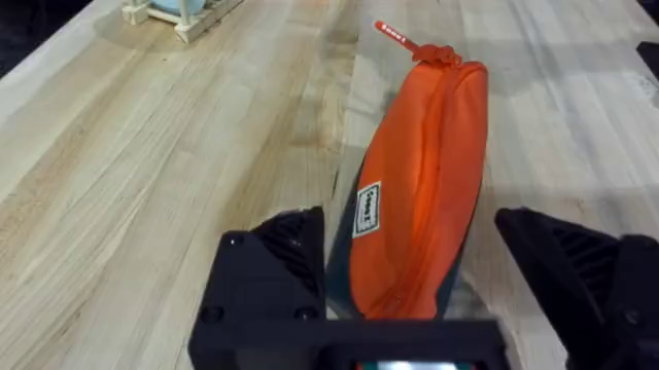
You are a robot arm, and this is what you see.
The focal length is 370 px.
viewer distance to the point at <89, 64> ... 36.9 cm.
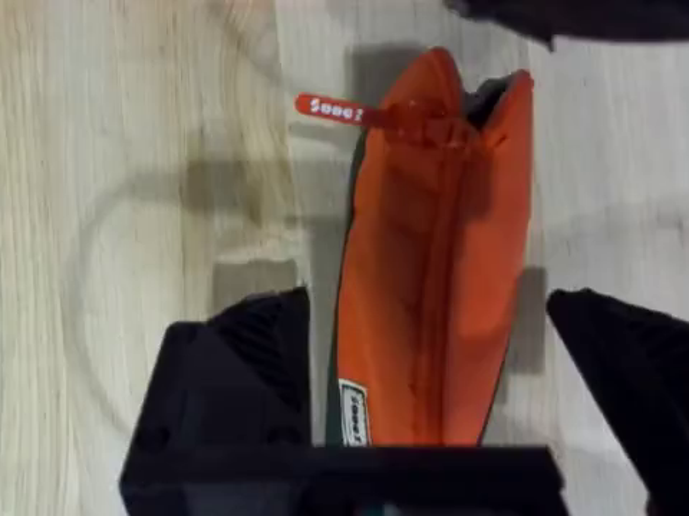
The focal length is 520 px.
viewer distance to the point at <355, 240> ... 22.9 cm.
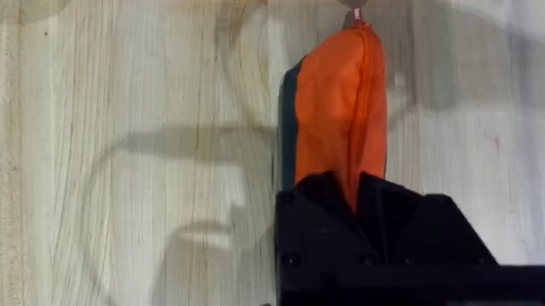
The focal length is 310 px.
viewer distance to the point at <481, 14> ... 29.7 cm.
